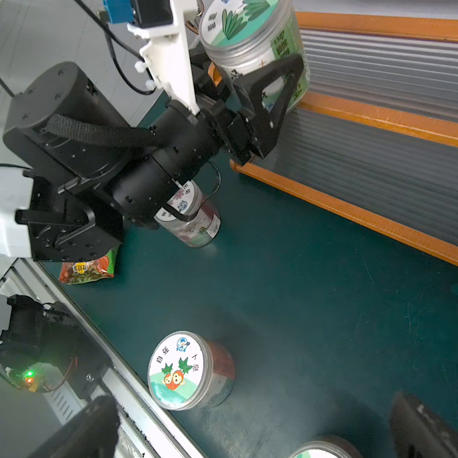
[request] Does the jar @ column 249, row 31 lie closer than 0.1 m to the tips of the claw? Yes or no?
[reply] No
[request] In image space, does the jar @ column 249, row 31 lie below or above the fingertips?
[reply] Above
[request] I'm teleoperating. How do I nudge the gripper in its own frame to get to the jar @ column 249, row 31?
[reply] Left: 0.003 m, then up: 0.137 m, then forward: 0.255 m
